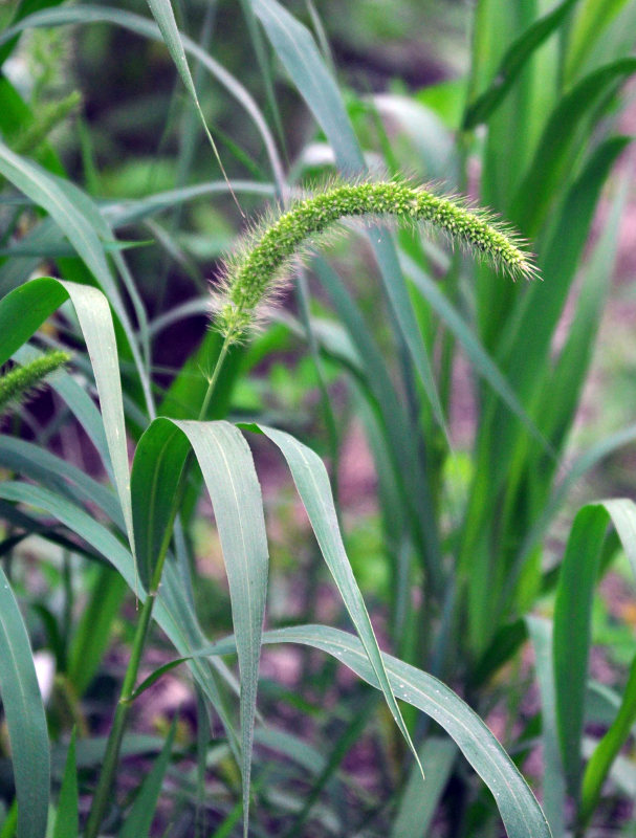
Say which is nearer to the lens: the spot at pixel x=285, y=36 or the spot at pixel x=249, y=537.
Answer:
Should be the spot at pixel x=249, y=537.
Where along the depth axis is the broad green leaf @ x=233, y=532, counting from the camera?
Answer:
Estimated at 44.5 centimeters.
From where this photo was taken, how far away is the spot at pixel x=215, y=473?
Answer:
44.8 centimeters.
What's the z-distance of the spot at pixel x=5, y=632 from the camera?
Answer:
Roughly 49.5 centimeters.
I need the actual distance from the spot at pixel x=249, y=537 to the broad green leaf @ x=233, y=532, not the on-screen one.
Answer:
About 0.7 centimeters.
